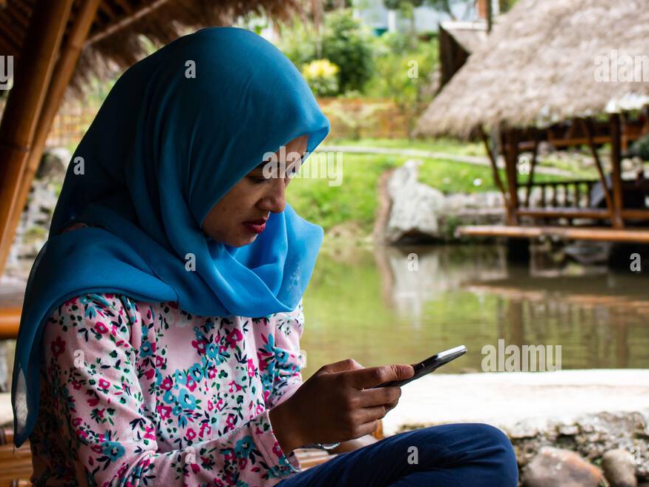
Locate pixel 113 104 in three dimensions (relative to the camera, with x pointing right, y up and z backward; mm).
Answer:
(-316, 208, -1452)

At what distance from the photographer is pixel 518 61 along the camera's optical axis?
1227 cm

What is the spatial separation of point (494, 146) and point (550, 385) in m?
10.1

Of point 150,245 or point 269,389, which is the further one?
point 269,389

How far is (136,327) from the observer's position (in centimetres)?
135

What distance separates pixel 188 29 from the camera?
19.6ft

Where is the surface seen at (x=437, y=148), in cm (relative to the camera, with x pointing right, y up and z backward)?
(238, 199, -2057)

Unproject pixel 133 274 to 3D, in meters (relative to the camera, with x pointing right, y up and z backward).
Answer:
(-0.26, -0.04, -1.33)

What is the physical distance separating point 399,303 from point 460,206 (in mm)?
7279

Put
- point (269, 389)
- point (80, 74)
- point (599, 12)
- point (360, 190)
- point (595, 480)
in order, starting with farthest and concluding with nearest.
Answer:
point (360, 190)
point (599, 12)
point (80, 74)
point (595, 480)
point (269, 389)

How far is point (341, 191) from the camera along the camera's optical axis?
1810cm

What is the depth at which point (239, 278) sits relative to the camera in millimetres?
1470

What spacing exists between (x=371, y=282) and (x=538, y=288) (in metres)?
2.06

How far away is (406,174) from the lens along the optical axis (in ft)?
57.5

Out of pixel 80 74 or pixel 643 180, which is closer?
pixel 80 74

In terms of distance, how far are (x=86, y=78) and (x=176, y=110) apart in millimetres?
6272

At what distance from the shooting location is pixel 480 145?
71.7ft

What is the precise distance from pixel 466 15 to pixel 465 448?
22853 millimetres

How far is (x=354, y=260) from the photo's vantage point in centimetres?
1499

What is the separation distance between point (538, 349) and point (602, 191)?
20.1ft

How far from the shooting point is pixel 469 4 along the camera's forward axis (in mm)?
25175

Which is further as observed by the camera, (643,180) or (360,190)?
(360,190)

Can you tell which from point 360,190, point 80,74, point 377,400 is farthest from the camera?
point 360,190
